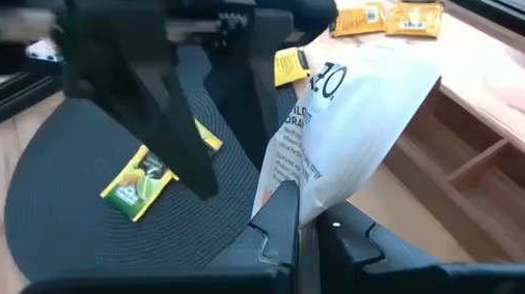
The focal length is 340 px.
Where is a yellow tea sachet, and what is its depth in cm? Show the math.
Location: (415, 16)
Endpoints: (388, 16), (441, 19)
Size in the image = sqrt((441 - 388)**2 + (19 - 16)**2) = 53 px
True size ~ 6.6 cm
Distance = focal length * true size / size in the image = 340 * 6.6 / 53 = 42.3 cm
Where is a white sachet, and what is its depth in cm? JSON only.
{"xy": [334, 139], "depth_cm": 9.3}
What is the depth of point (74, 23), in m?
0.117
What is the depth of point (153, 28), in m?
0.126
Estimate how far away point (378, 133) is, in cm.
8.9
